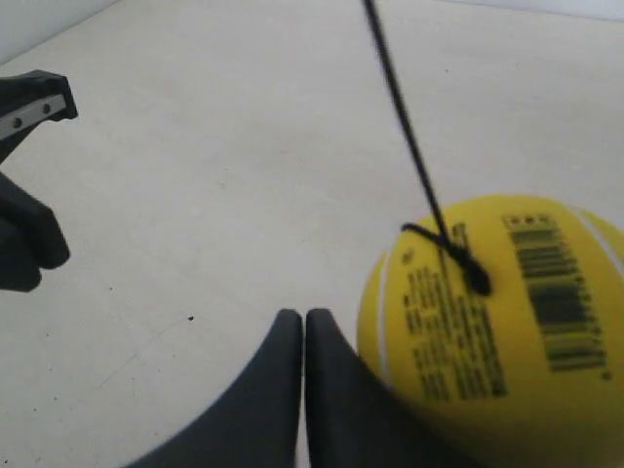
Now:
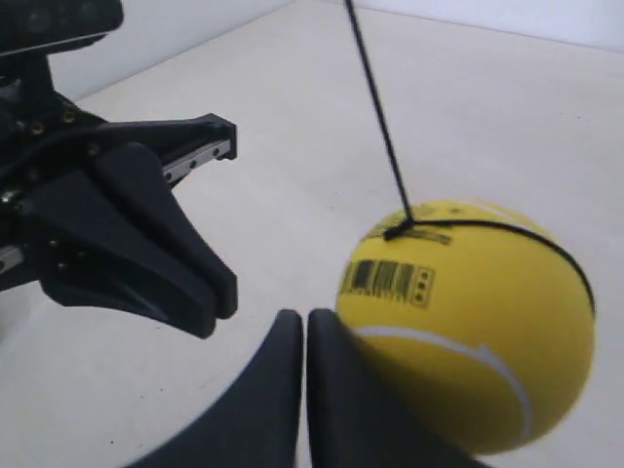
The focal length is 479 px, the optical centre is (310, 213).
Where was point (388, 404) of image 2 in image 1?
on the gripper
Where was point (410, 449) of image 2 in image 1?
on the gripper
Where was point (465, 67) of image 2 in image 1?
[339, 32]
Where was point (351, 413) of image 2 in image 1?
on the gripper
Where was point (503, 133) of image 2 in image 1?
[377, 93]
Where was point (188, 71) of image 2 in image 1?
[53, 58]
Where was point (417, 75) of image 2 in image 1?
[294, 43]
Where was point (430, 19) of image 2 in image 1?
out of view
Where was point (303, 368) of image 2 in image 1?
on the gripper
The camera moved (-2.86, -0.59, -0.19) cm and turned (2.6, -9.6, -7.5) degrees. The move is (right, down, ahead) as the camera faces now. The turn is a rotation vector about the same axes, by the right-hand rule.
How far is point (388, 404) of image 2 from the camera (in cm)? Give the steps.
In image 1: it moves with the camera, so can't triangulate
Depth ≈ 7.6 cm
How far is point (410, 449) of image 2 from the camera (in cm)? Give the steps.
In image 1: it moves with the camera, so can't triangulate
Depth ≈ 6.2 cm
